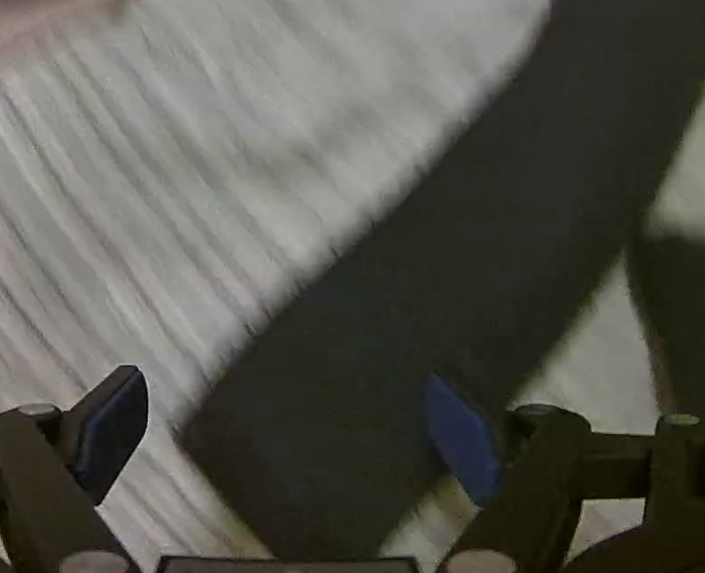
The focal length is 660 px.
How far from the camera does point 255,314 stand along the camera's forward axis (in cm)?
25.3

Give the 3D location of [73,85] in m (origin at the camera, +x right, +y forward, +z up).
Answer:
(-0.123, 0.266, 0.089)

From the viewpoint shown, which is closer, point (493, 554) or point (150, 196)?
point (493, 554)

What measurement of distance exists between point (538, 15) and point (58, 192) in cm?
22.7

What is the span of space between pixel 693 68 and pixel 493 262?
4.86 inches

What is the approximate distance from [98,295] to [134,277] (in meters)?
0.017

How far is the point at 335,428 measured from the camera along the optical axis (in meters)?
0.232

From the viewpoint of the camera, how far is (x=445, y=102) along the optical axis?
10.61 inches

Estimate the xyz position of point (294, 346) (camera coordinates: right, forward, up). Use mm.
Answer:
(-21, 246, -23)

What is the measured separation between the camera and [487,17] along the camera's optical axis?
0.280 metres

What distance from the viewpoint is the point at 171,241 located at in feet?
0.870

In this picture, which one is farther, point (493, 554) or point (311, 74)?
point (311, 74)

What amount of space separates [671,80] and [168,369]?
236 mm

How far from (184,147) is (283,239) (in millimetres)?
61

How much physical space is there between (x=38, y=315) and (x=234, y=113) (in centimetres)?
12.2

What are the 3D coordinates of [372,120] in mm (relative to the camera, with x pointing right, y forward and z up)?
(9, 273, 70)

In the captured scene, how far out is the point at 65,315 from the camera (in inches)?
10.07

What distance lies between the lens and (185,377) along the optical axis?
0.819 ft

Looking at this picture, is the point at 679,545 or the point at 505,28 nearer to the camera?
the point at 679,545

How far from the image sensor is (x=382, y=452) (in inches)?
8.85

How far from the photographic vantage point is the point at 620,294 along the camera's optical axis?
22.9cm
